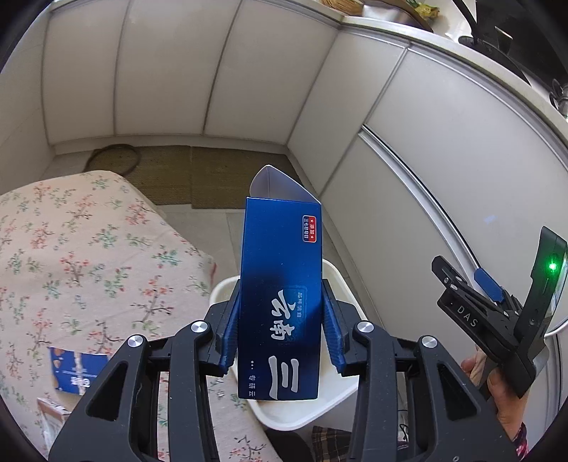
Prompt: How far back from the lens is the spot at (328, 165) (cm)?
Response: About 74.6 cm.

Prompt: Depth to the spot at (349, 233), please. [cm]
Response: Close to 67.0 cm.

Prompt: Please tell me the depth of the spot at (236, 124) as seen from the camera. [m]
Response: Looks like 0.853 m.

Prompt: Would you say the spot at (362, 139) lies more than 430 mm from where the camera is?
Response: yes

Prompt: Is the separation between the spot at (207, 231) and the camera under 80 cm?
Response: yes

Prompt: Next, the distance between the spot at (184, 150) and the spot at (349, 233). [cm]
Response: Just about 76.7 cm.

